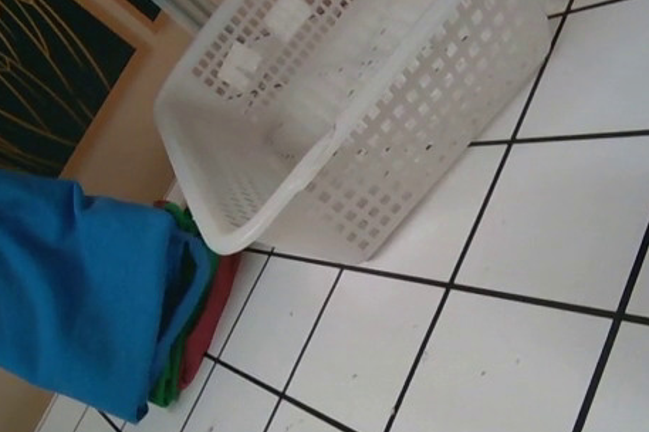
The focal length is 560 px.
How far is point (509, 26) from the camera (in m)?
0.312
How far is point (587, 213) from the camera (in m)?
0.287
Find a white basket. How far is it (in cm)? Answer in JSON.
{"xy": [348, 70], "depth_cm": 52.5}
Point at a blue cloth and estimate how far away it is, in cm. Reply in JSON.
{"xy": [64, 293], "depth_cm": 43.6}
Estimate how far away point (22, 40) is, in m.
0.654
